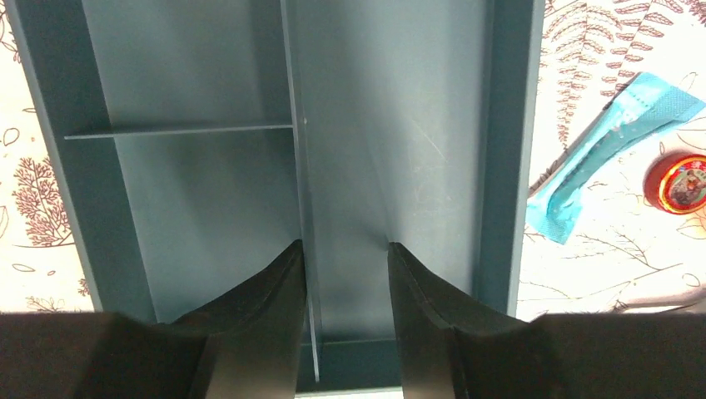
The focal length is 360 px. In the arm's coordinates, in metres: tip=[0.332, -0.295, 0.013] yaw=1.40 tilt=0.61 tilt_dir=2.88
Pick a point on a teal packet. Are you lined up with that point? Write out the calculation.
Teal packet: pixel (653, 107)
Going straight down, the gripper lands at: (348, 243)
Gap right in the image ≈ 0.116 m
Gap up in the image ≈ 0.058 m
Image right, in the arm's axes = (cos(yaw), sin(yaw)) = (cos(1.40), sin(1.40)) = (0.170, 0.985)
Image up, in the arm's axes = (-sin(yaw), cos(yaw)) = (-0.985, 0.170)
Move = gap right × image right + gap up × image up = 0.116 × (0.170, 0.985) + 0.058 × (-0.985, 0.170) = (-0.037, 0.124) m
Target = tip + move = (0.332, -0.295) + (-0.037, 0.124) = (0.295, -0.171) m
Distance to move = √((-0.037)² + 0.124²) = 0.129 m
Lined up (within 0.02 m)? 0.129 ≥ 0.02, so no
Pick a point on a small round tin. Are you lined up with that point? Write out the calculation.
Small round tin: pixel (675, 180)
Going straight down, the gripper lands at: (348, 243)
Gap right in the image ≈ 0.132 m
Gap up in the image ≈ 0.029 m
Image right, in the arm's axes = (cos(yaw), sin(yaw)) = (cos(1.40), sin(1.40)) = (0.170, 0.985)
Image up, in the arm's axes = (-sin(yaw), cos(yaw)) = (-0.985, 0.170)
Move = gap right × image right + gap up × image up = 0.132 × (0.170, 0.985) + 0.029 × (-0.985, 0.170) = (-0.006, 0.135) m
Target = tip + move = (0.332, -0.295) + (-0.006, 0.135) = (0.326, -0.160) m
Distance to move = √((-0.006)² + 0.135²) = 0.135 m
Lined up (within 0.02 m)? 0.135 ≥ 0.02, so no
